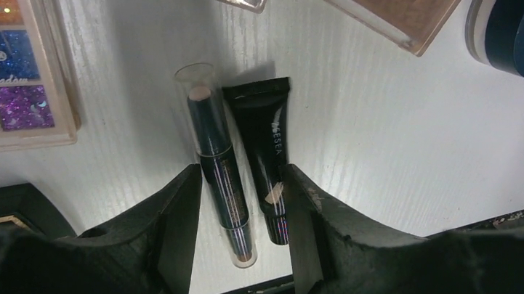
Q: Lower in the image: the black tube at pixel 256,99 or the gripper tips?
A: The gripper tips are lower in the image.
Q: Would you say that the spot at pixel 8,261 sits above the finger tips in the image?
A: Nope.
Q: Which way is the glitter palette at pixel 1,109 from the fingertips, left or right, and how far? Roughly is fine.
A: Something like 9 centimeters to the left.
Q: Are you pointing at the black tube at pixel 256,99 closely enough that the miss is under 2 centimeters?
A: nope
